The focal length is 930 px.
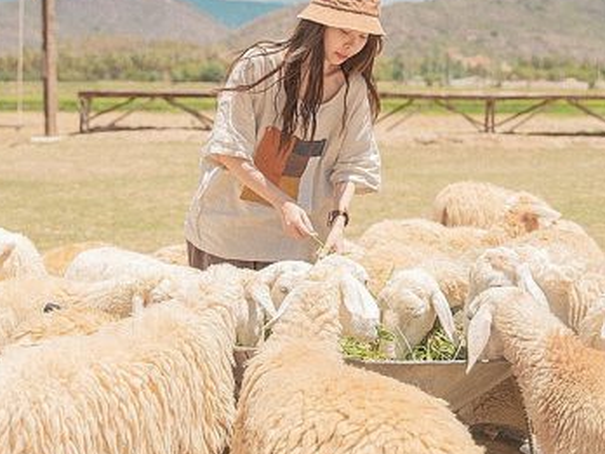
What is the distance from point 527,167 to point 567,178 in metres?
2.77

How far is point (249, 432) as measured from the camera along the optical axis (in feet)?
12.2

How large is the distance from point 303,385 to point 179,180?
17.2 metres

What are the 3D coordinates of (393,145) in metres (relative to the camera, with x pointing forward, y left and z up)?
(29.68, -2.95, 2.64)

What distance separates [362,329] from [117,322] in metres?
1.21

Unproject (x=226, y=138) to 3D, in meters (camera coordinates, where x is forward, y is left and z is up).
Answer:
(4.76, 0.39, 0.46)

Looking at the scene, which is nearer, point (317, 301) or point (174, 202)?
point (317, 301)

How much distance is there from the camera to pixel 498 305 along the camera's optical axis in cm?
418

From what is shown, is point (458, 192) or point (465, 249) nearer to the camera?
point (465, 249)

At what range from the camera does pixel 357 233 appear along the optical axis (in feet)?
43.9

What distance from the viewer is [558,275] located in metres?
4.71

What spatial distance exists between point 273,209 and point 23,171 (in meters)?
18.1

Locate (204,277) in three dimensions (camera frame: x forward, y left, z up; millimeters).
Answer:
(4540, 472, -239)

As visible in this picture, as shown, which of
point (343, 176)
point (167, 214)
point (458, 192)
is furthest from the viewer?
point (167, 214)

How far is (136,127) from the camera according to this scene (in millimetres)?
32558

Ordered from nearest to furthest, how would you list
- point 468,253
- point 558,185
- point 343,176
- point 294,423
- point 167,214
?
1. point 294,423
2. point 343,176
3. point 468,253
4. point 167,214
5. point 558,185

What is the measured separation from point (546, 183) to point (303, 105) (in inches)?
652

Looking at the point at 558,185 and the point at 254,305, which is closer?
the point at 254,305

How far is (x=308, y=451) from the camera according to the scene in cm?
335

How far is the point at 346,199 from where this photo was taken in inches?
200

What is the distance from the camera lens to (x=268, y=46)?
488 centimetres

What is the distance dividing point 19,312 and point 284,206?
176 cm

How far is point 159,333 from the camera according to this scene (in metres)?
4.26
